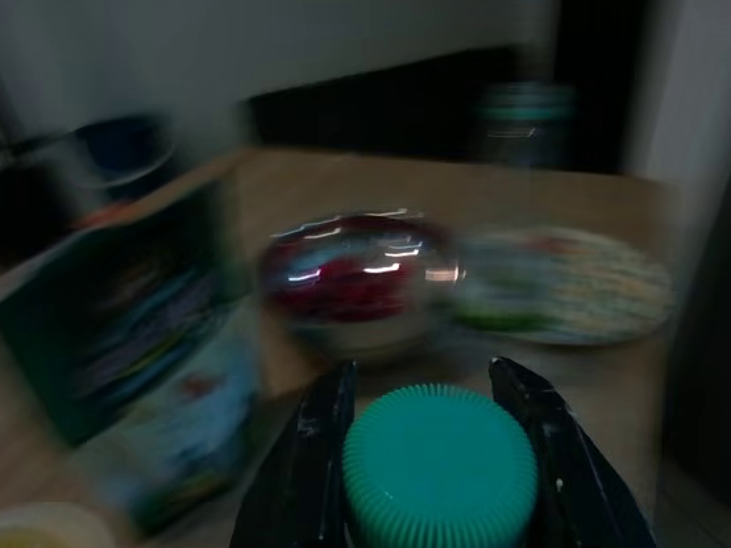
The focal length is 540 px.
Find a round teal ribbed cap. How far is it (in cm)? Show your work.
Position in the image: (439, 463)
Opposite edges: (345, 492), (535, 492)
Size in the image = 535 - 345 = 190 px
Physical size: about 2.6 cm
Depth = focal length * physical size / size in the image = 540 * 2.6 / 190 = 7.4 cm
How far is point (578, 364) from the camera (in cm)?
39.9
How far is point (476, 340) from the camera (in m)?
0.434
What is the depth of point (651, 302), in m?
0.430
